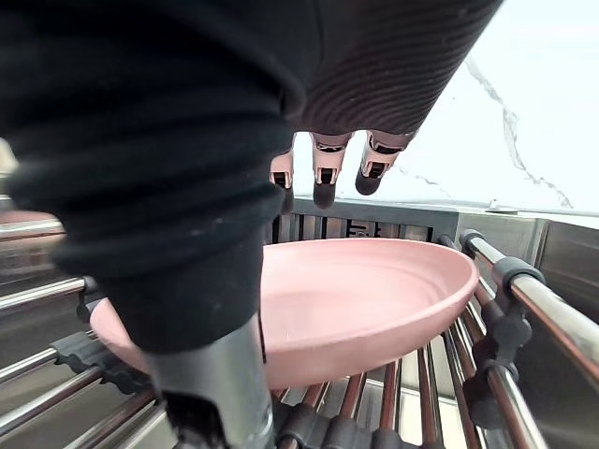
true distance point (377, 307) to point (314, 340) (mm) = 118
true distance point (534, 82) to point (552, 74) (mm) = 22
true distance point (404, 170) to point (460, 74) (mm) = 147
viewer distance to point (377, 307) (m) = 0.188
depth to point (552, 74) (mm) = 363
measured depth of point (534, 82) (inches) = 14.6
